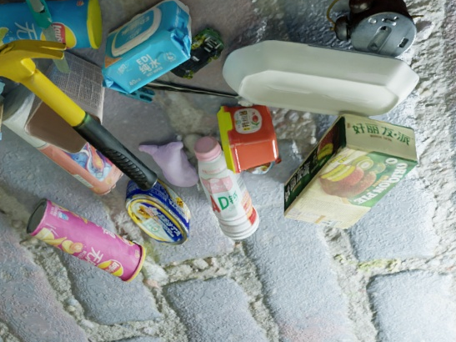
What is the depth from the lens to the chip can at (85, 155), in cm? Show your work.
Edges: (5, 97), (115, 186)
True size across the view ~ 22.1 cm
Size in the image = sqrt((115 - 5)**2 + (186 - 97)**2) = 141 px
Focal length ~ 760 px
Depth = focal length * true size / size in the image = 760 * 22.1 / 141 = 119.1 cm
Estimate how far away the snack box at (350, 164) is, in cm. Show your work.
Edges: (298, 220), (394, 124)
True size across the view ~ 20.8 cm
Size in the image = sqrt((394 - 298)**2 + (220 - 124)**2) = 136 px
Depth = focal length * true size / size in the image = 760 * 20.8 / 136 = 116.2 cm
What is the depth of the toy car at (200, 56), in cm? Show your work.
Edges: (217, 30), (184, 78)
True size across the view ~ 8.2 cm
Size in the image = sqrt((217 - 184)**2 + (78 - 30)**2) = 58 px
Depth = focal length * true size / size in the image = 760 * 8.2 / 58 = 107.4 cm
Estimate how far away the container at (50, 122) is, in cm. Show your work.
Edges: (88, 60), (50, 144)
True size across the view ~ 13.2 cm
Size in the image = sqrt((88 - 50)**2 + (144 - 60)**2) = 92 px
Depth = focal length * true size / size in the image = 760 * 13.2 / 92 = 109.0 cm
